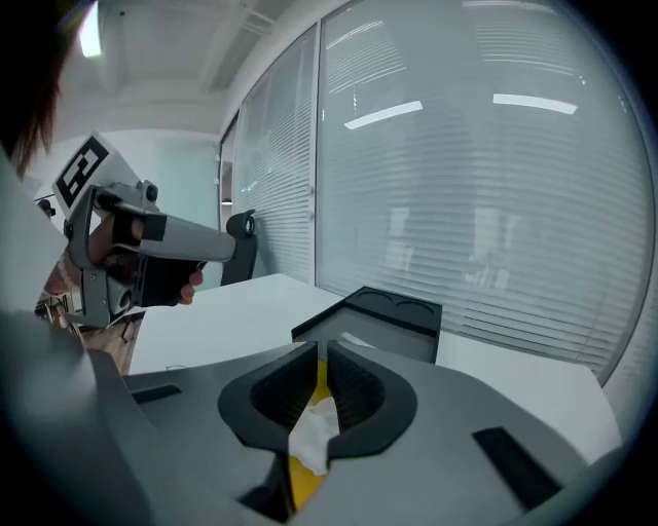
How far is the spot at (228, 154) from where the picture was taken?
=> Roughly 148.5cm
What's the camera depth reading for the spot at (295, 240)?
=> Roughly 68.4cm
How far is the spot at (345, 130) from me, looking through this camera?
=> Roughly 42.5cm
